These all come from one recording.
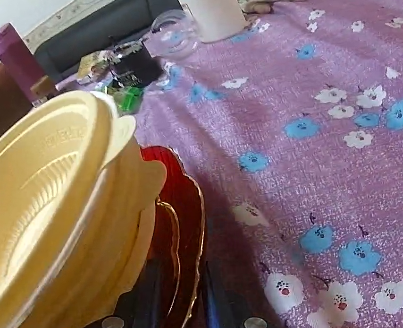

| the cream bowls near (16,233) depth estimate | 0.155 m. |
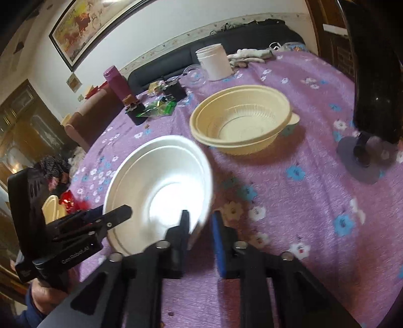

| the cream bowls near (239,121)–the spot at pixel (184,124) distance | 0.110 m. |
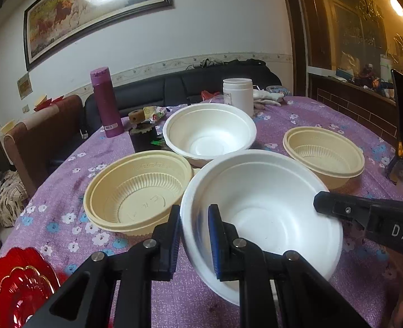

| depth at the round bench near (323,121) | 0.378 m. |
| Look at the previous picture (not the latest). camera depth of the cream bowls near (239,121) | 0.250 m. |
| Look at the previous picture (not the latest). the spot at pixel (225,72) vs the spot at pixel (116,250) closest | The spot at pixel (116,250). |
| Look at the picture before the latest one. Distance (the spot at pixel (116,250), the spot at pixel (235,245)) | 0.135 m. |
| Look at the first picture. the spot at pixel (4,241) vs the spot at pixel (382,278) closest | The spot at pixel (382,278). |
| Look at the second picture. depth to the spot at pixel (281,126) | 0.150 m. |
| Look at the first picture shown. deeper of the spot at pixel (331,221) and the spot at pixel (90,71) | The spot at pixel (90,71). |
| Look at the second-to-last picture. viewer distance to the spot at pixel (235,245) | 0.077 m. |
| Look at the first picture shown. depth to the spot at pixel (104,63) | 0.526 m. |
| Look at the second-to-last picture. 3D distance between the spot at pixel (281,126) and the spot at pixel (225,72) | 0.340 m. |
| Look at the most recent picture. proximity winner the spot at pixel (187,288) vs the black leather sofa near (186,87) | The spot at pixel (187,288). |
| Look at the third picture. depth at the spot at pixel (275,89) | 1.084 m. |
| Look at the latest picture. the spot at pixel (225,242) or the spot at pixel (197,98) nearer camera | The spot at pixel (225,242). |
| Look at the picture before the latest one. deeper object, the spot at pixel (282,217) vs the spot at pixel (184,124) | The spot at pixel (184,124). |
